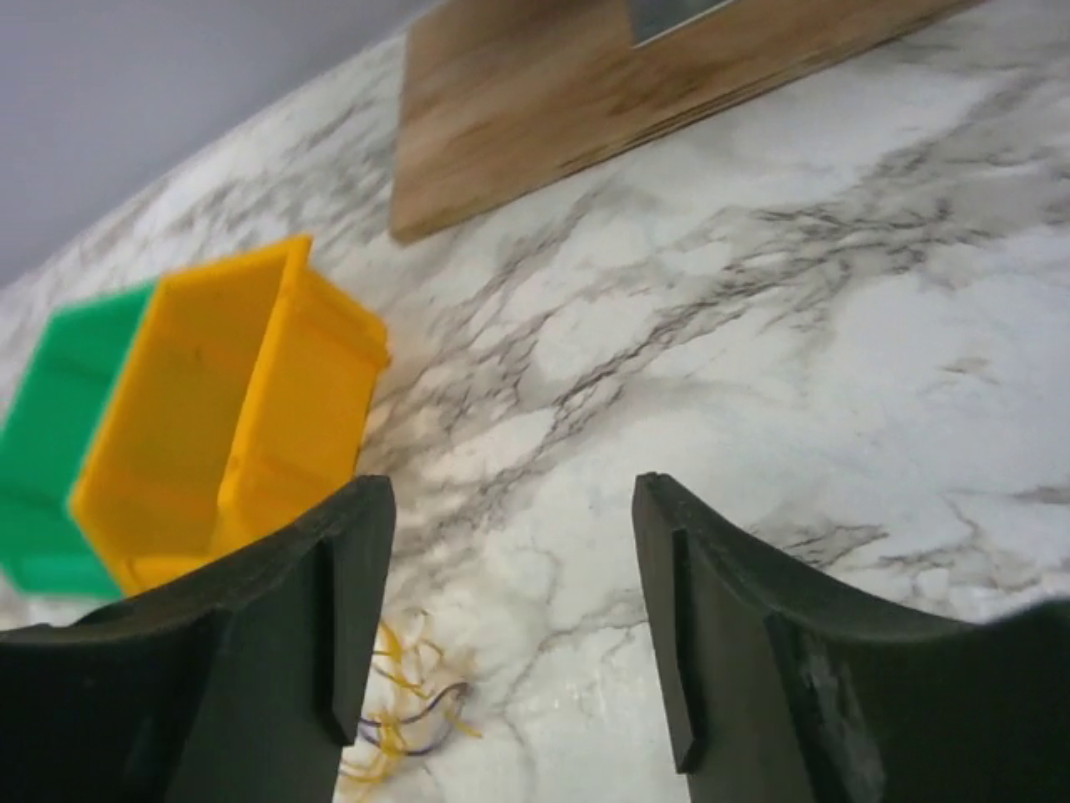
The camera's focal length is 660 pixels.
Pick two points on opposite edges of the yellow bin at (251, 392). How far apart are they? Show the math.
Real span ≈ 17.5 cm
Edge pixels: (71, 505), (361, 308)
Span in pixels = √((361 - 71)² + (505 - 308)²) = 351 px
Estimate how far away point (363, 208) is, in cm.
45.8
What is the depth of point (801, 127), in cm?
30.7
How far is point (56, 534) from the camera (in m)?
0.414
